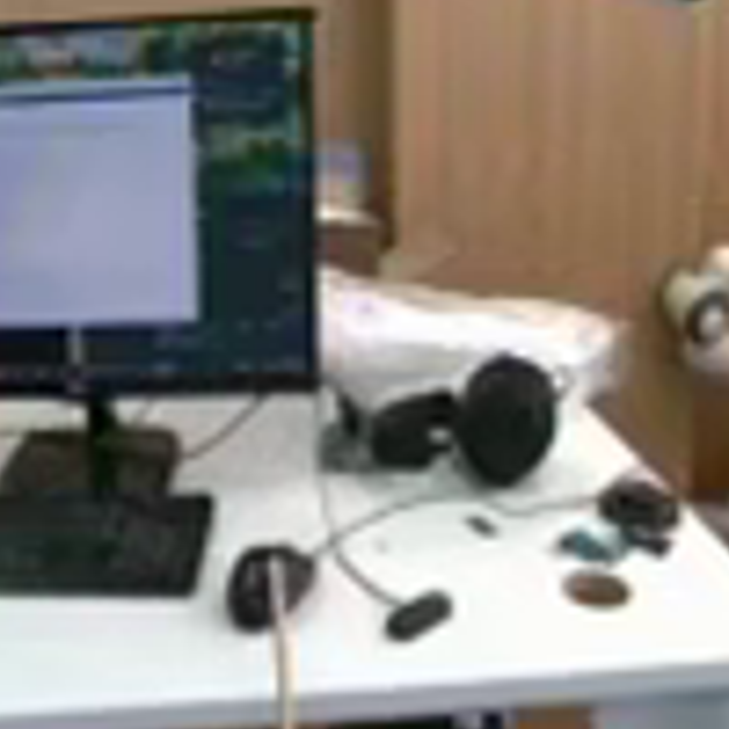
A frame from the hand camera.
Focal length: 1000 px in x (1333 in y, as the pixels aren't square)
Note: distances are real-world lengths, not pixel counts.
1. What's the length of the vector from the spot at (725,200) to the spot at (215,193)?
2.243 m
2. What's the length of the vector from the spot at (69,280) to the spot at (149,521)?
0.241 m
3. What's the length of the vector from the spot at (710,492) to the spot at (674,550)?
2.234 m
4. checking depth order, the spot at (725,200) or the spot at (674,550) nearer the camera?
The spot at (674,550)
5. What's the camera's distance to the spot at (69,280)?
1.113 m
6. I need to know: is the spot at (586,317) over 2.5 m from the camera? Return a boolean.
False
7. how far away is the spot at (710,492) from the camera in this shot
3.133 m
